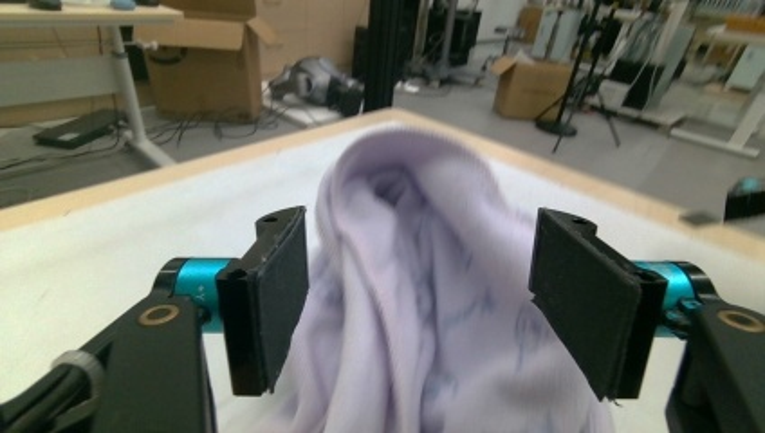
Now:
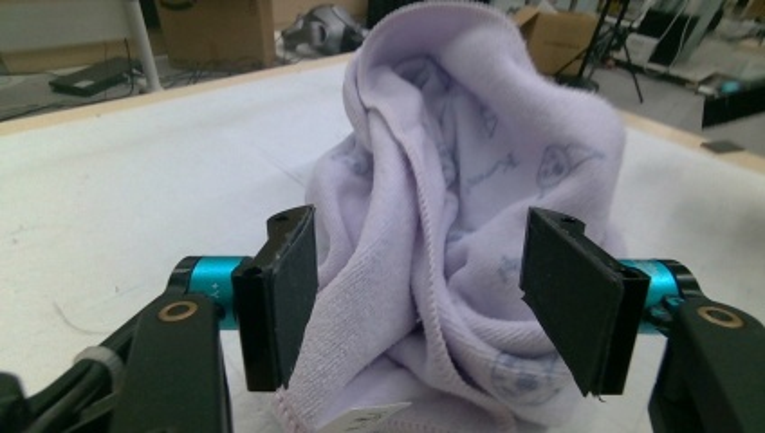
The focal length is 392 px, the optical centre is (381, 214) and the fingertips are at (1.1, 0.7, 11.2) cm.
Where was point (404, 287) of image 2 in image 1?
out of view
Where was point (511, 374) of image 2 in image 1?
out of view
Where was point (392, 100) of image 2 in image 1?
[365, 227]
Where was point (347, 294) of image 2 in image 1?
out of view
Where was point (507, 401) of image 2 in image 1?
out of view
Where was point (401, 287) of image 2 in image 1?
out of view
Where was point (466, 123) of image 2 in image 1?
[442, 248]
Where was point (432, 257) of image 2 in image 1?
out of view
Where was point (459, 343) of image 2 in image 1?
out of view
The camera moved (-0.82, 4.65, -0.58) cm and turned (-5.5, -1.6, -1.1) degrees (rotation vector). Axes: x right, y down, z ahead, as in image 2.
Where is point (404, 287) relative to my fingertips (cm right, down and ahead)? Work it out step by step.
Match in image 1: out of view, so can't triangulate
Estimated depth ≈ 15.1 cm
Right of the camera = (x - centre x) × depth / focal length = (404 - 381) × 15.1 / 392 = 0.9 cm
Down from the camera = (y - centre y) × depth / focal length = (287 - 214) × 15.1 / 392 = 2.8 cm
Offset = (right, down, depth) - fingertips = (0.9, 2.8, 15.1) - (1.1, 0.7, 11.2) = (-0.2, 2.1, 3.9) cm
Between the fingers? no
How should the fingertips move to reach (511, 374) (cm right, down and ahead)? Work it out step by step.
Match in image 1: out of view, so can't triangulate
Estimated depth ≈ 12.4 cm
Right of the camera = (x - centre x) × depth / focal length = (511 - 381) × 12.4 / 392 = 4.1 cm
Down from the camera = (y - centre y) × depth / focal length = (374 - 214) × 12.4 / 392 = 5.1 cm
Offset = (right, down, depth) - fingertips = (4.1, 5.1, 12.4) - (1.1, 0.7, 11.2) = (3.0, 4.4, 1.2) cm
Between the fingers? no
